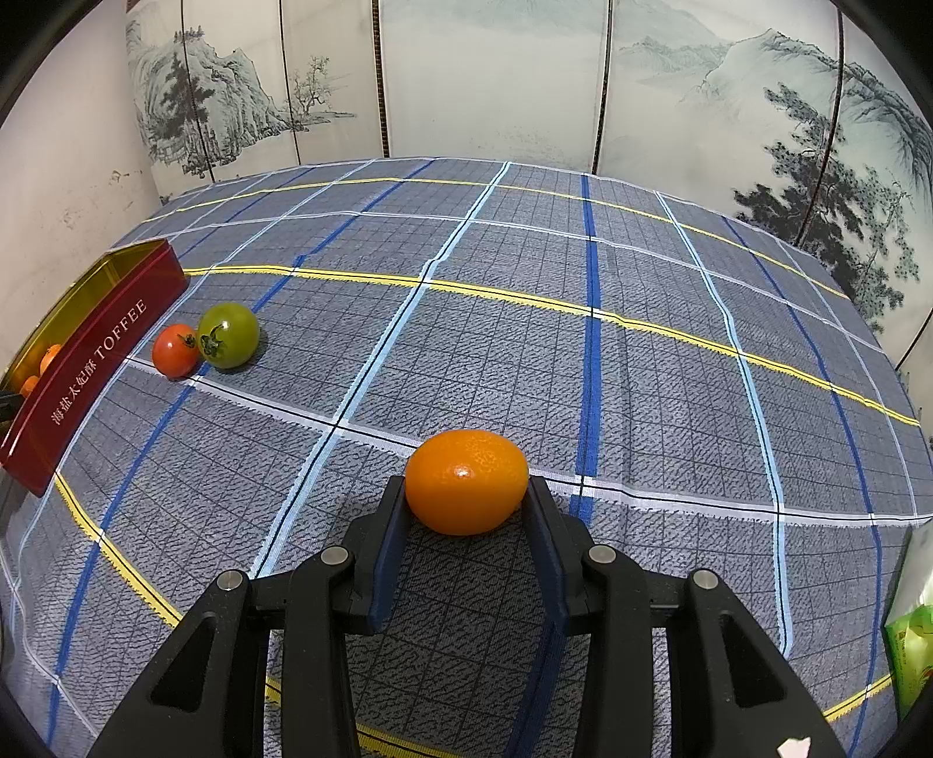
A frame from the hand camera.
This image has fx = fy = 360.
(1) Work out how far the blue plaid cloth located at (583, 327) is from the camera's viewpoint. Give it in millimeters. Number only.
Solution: 186
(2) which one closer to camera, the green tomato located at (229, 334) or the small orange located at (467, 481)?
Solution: small orange
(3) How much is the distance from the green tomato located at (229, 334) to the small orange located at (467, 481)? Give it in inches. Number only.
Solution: 5.6
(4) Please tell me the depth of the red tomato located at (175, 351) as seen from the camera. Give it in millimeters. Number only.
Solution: 153
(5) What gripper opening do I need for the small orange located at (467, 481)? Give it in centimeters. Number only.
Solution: 3.7
